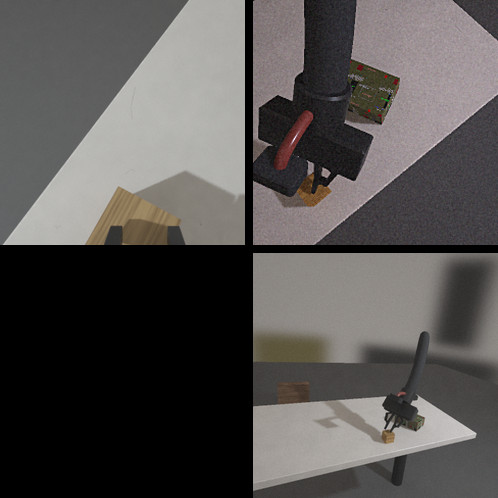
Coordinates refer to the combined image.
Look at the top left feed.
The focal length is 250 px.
[request] Which side of the fingers is the cube on, and how far over? Use inches.
[reply] It comes to 0.2 inches to the left.
[request] How far ahead of the fingertips is the cube, measured along the gripper's pointing direction? Use inches.
[reply] Looks like 0.3 inches.
